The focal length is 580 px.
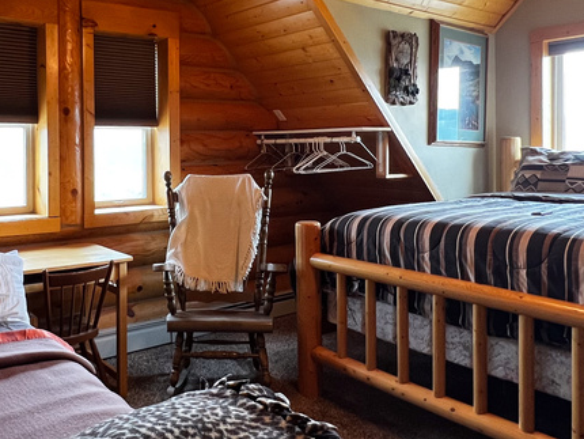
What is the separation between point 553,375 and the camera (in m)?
2.41

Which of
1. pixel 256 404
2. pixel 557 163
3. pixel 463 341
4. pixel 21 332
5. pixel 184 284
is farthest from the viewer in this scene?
pixel 557 163

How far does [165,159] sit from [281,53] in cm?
105

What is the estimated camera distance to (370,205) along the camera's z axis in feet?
15.1

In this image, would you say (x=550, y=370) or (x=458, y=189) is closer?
(x=550, y=370)

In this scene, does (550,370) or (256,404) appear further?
(550,370)

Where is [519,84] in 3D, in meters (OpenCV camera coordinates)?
(1.63, -1.04, 4.68)

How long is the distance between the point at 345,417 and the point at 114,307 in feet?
4.95

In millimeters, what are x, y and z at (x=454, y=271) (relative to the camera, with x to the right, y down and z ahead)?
(626, 190, 2608)

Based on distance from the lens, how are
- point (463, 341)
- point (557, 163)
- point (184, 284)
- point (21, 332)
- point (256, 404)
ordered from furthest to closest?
1. point (557, 163)
2. point (184, 284)
3. point (463, 341)
4. point (21, 332)
5. point (256, 404)

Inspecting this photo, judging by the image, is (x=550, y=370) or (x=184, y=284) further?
(x=184, y=284)

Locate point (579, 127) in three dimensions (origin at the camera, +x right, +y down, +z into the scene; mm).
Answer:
(1974, -700, 4588)

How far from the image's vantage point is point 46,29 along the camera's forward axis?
3.14m

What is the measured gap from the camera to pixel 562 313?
2191 millimetres

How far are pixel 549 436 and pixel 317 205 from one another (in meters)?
2.67

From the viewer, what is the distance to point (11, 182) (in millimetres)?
3295

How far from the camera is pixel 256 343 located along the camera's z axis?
126 inches

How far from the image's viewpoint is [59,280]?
2.56 metres

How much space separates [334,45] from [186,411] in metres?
2.89

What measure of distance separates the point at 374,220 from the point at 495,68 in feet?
8.03

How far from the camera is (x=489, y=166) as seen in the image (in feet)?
15.9

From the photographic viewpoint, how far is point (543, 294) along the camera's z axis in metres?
2.38

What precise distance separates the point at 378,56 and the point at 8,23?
2274 mm
